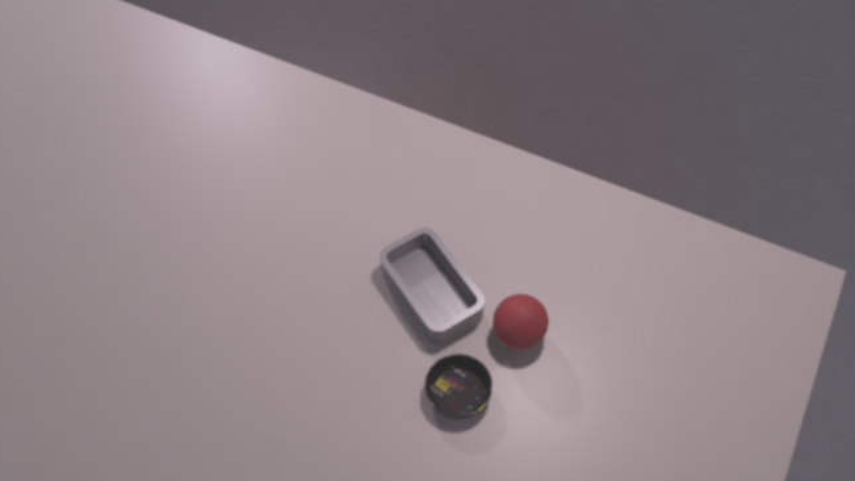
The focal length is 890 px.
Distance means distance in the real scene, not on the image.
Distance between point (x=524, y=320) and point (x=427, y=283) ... 149 mm
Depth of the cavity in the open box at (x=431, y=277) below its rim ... 30 mm
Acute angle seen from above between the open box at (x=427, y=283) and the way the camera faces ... 31 degrees
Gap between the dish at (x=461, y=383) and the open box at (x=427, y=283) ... 25 mm
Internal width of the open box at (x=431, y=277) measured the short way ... 63 mm
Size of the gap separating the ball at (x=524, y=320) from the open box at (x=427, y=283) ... 15 mm
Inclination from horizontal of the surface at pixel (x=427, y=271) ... 0 degrees
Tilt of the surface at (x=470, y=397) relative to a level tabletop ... 0 degrees
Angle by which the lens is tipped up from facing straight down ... 32 degrees
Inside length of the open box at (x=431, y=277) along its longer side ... 120 mm
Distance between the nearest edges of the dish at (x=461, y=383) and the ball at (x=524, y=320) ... 35 mm
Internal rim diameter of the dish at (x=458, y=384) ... 75 mm
